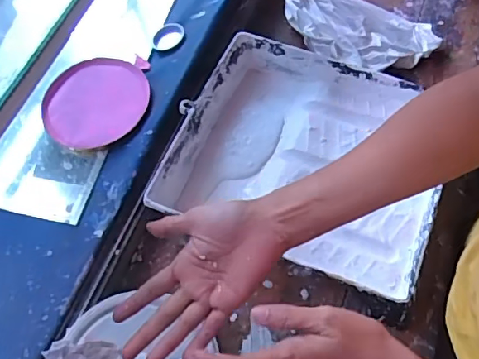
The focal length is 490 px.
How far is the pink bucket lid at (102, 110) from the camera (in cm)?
70.2
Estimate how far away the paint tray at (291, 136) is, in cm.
66.5
